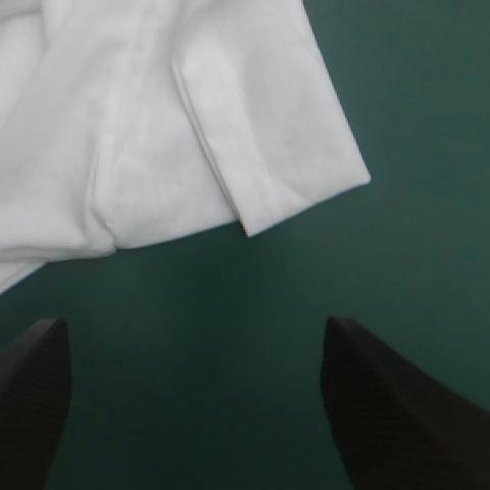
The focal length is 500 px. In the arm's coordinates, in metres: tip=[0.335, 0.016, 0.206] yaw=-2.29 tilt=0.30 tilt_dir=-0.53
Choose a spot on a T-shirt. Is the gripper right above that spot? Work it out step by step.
T-shirt: at (270, 143)
Going straight down, the gripper lands at: (204, 267)
Offset right in the image ≈ 0.031 m
Offset up in the image ≈ 0.063 m
Image right, in the arm's axes = (cos(yaw), sin(yaw)) = (cos(-2.29), sin(-2.29)) = (-0.659, -0.752)
Image up, in the arm's axes = (-sin(yaw), cos(yaw)) = (0.752, -0.659)
Move = offset right × image right + offset up × image up = 0.031 × (-0.659, -0.752) + 0.063 × (0.752, -0.659) = (0.027, -0.065) m
Target = tip + move = (0.335, 0.016) + (0.027, -0.065) = (0.362, -0.049) m
Length of the move = √(0.027² + (-0.065)²) = 0.070 m
Lined up (within 0.02 m)? 0.070 ≥ 0.02, so no
